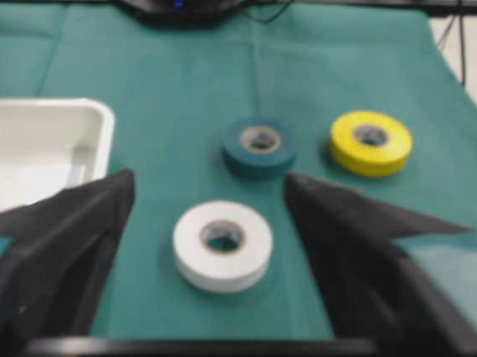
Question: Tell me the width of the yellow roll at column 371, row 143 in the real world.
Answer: around 7 cm

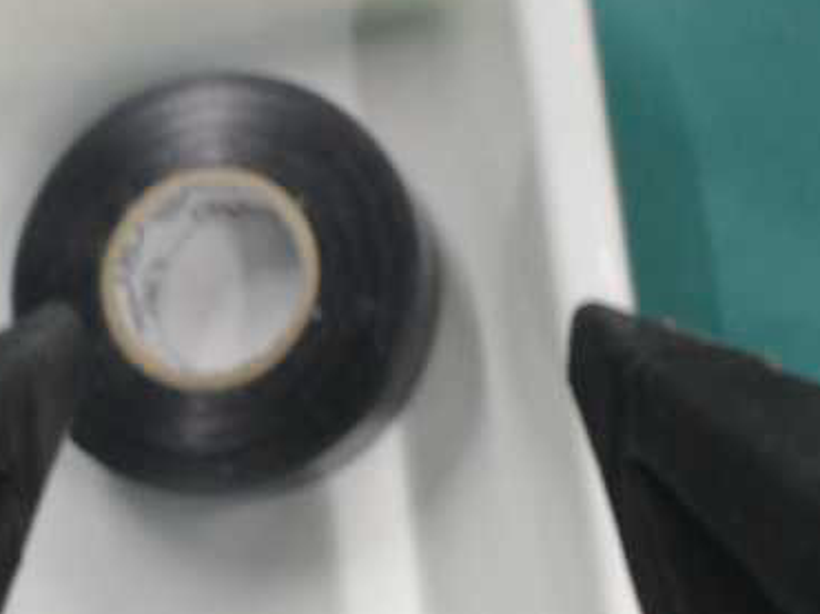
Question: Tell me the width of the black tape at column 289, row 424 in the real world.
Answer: around 5 cm

